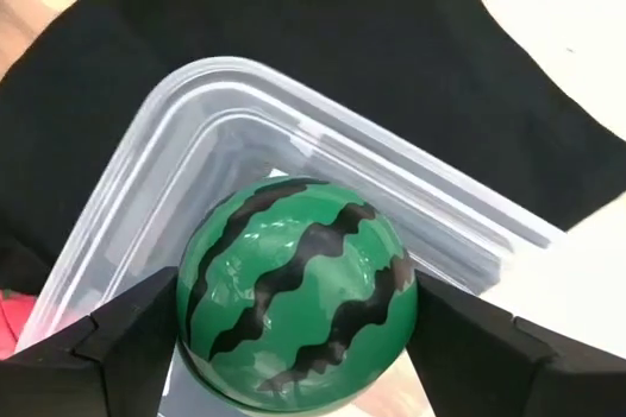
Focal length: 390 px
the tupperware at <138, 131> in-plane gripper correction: Left by 1.7 inches, up by 1.6 inches
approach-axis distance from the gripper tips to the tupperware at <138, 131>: 0.4 inches
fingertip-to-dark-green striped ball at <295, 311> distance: 1.2 inches
